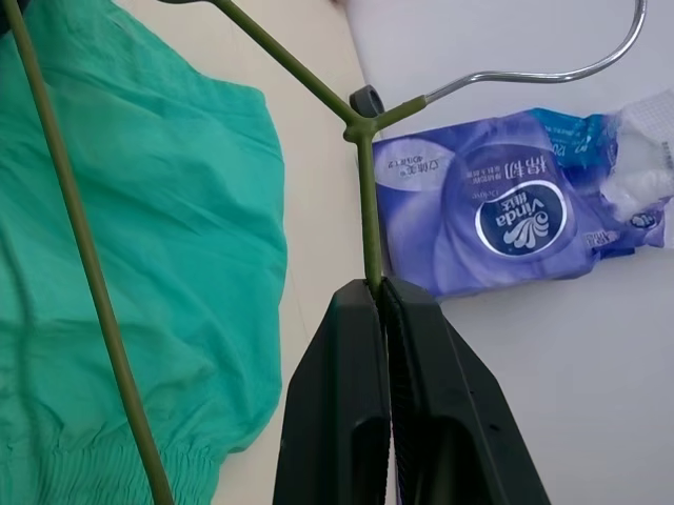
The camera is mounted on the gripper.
the surface at 458,153 / the surface at 610,255 distance: 25.3 cm
the surface at 610,255/the surface at 143,174 closer to camera: The surface at 143,174
depth of the surface at 153,84: 27.0 cm
deeper of the surface at 99,194 and the surface at 463,410: The surface at 99,194
the surface at 100,451 to the surface at 99,194 dist: 12.1 cm
the surface at 100,451 observed depth: 17.3 cm
the surface at 458,153 camera distance: 57.6 cm
